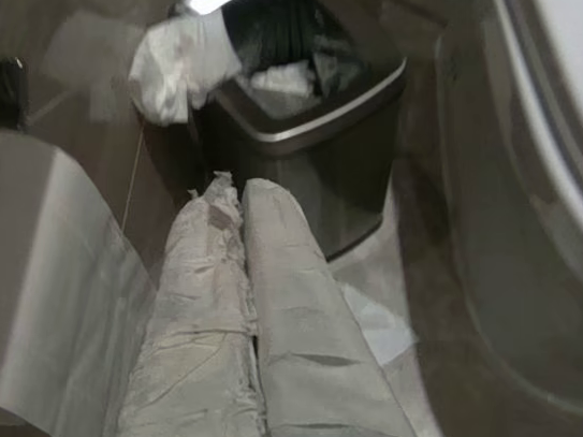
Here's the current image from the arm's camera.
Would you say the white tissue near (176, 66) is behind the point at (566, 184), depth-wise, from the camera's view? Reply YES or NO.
YES
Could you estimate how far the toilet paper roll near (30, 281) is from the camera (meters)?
0.249 meters
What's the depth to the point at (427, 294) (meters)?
0.892 meters
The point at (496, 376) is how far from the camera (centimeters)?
82.6 centimeters
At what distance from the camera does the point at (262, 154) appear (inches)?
27.2 inches
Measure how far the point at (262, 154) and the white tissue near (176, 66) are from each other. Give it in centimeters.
11.8 centimeters
